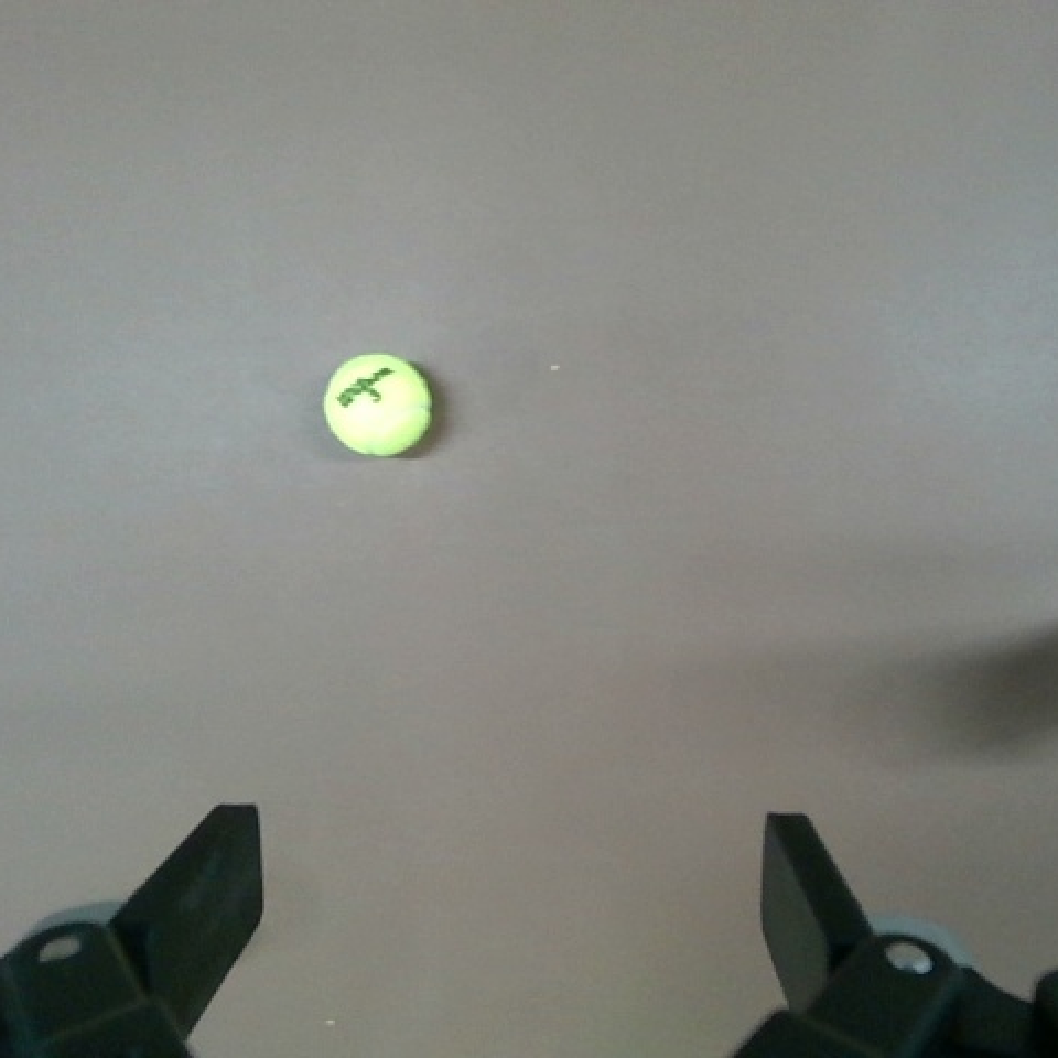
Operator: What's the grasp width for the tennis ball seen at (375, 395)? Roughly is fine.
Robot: About 7 cm
